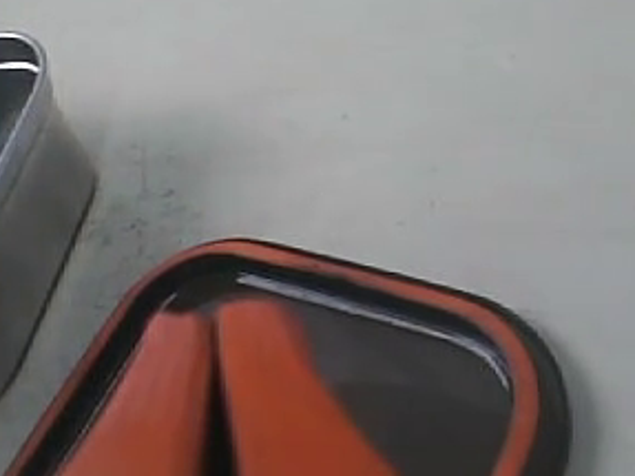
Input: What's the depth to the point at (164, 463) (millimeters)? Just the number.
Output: 86
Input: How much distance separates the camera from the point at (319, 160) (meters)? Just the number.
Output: 0.392
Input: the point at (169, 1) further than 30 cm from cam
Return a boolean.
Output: true
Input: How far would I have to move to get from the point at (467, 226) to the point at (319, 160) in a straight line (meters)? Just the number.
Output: 0.066
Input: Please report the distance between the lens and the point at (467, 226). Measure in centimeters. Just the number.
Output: 35.0
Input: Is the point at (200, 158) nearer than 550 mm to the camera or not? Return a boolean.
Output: true
